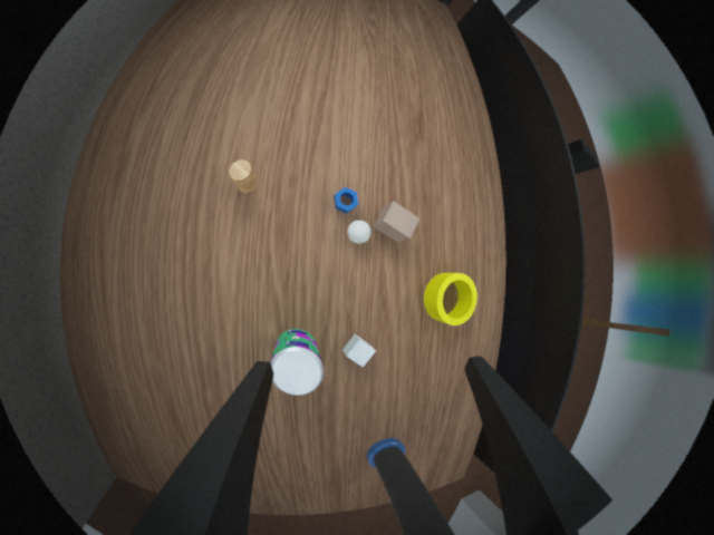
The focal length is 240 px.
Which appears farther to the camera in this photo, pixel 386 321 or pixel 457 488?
pixel 457 488

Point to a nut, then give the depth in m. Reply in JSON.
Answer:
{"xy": [349, 195], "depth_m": 0.410}

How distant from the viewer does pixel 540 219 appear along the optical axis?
1.661 ft

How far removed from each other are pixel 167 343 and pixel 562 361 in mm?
884

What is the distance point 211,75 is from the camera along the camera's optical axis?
34.3 cm

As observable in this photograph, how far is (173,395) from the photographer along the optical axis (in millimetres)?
325

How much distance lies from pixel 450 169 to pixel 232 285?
1.669 feet

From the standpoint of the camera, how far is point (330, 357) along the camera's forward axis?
408 millimetres

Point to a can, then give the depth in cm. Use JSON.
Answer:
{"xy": [297, 362], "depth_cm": 28.7}

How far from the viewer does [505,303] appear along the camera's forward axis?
632 mm

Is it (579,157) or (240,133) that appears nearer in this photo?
(240,133)

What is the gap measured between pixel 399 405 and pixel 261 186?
0.515 meters

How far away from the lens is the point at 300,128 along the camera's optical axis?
39.8 centimetres

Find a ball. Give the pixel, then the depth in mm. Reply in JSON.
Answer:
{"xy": [358, 231], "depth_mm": 383}

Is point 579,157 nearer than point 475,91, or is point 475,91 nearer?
point 475,91

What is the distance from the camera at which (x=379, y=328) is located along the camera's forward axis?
1.415ft

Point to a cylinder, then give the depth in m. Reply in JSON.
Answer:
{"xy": [243, 176], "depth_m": 0.316}

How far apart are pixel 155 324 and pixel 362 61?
2.443ft

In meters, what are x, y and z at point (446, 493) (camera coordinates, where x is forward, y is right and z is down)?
(1.327, 0.814, 2.048)

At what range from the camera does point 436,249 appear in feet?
1.522

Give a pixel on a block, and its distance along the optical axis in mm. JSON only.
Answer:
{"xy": [358, 350], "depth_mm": 382}

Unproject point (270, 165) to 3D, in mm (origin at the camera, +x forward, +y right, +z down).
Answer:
(385, -158, -187)
